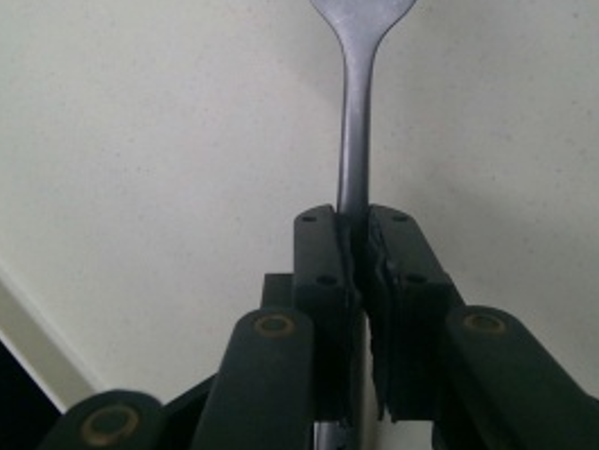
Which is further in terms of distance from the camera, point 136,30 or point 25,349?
point 25,349

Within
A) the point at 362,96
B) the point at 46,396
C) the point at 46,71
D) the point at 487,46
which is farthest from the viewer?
the point at 46,396

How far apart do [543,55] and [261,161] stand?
7.7 centimetres

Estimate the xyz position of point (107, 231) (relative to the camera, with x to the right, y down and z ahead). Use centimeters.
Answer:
(-6.5, 0.2, 16.7)

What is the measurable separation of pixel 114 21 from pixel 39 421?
0.491 ft

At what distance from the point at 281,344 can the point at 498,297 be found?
0.08 metres

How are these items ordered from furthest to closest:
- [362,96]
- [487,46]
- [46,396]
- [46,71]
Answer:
[46,396]
[46,71]
[487,46]
[362,96]

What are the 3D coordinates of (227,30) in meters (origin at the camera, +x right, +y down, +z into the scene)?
(-0.021, -0.056, 0.141)

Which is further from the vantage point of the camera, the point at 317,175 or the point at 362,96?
the point at 317,175

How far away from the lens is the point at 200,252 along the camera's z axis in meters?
0.15

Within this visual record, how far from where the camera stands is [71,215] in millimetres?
172

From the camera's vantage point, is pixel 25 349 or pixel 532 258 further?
pixel 25 349

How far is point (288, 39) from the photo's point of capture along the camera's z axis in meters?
0.13

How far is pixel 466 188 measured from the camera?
12.2 centimetres

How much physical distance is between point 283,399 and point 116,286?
12.8 centimetres

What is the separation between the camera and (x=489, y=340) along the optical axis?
2.60 inches

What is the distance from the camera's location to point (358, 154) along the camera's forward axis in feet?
0.31

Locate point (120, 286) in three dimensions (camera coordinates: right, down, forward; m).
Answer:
(-0.061, 0.021, 0.168)

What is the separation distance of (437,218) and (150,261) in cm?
9.3

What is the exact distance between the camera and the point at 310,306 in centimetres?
7.6

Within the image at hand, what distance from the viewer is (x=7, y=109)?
17.7cm

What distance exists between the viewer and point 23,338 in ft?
0.58
